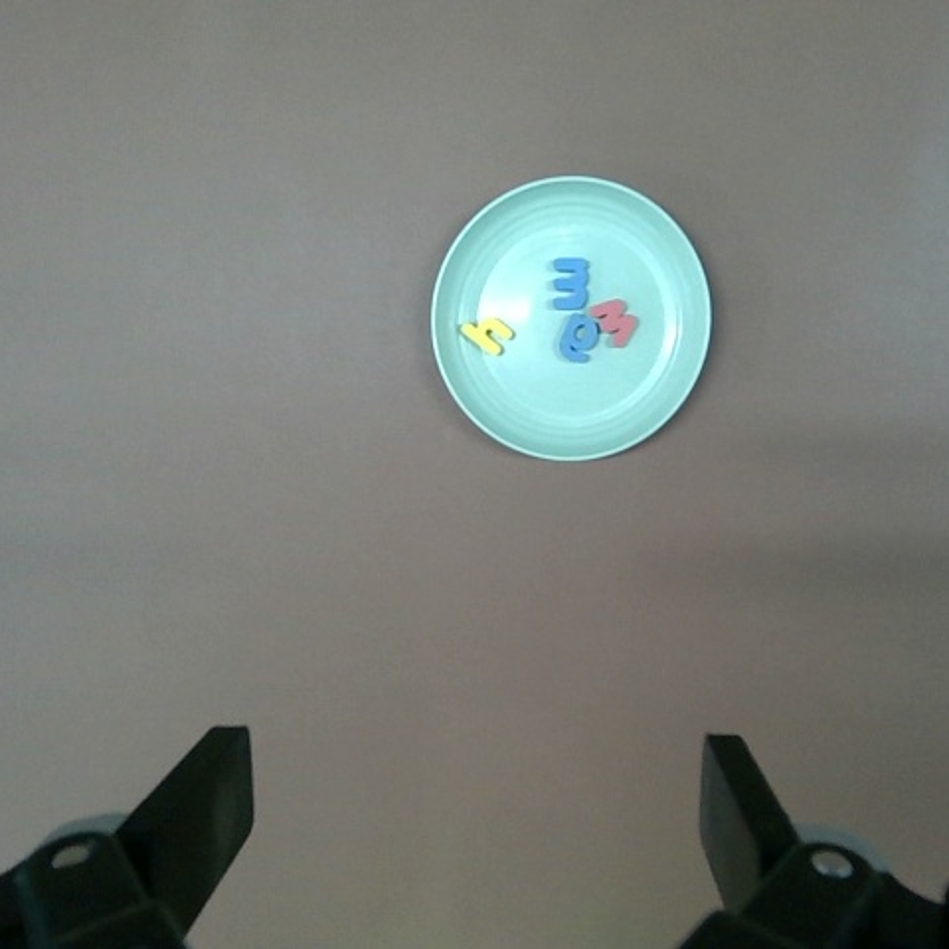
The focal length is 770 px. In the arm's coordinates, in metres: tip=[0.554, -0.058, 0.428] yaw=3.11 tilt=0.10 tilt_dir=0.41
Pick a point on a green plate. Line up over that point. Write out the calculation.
Green plate: at (570, 416)
Going straight down, the gripper lands at: (562, 490)
Offset right in the image ≈ 0.007 m
Offset up in the image ≈ 0.057 m
Image right, in the arm's axes = (cos(yaw), sin(yaw)) = (cos(3.11), sin(3.11)) = (-1.000, 0.032)
Image up, in the arm's axes = (-sin(yaw), cos(yaw)) = (-0.032, -1.000)
Move = offset right × image right + offset up × image up = 0.007 × (-1.000, 0.032) + 0.057 × (-0.032, -1.000) = (-0.009, -0.057) m
Target = tip + move = (0.554, -0.058) + (-0.009, -0.057) = (0.545, -0.115) m
Distance to move = √((-0.009)² + (-0.057)²) = 0.058 m
Lined up before the move (within 0.02 m)? 0.058 ≥ 0.02, so no
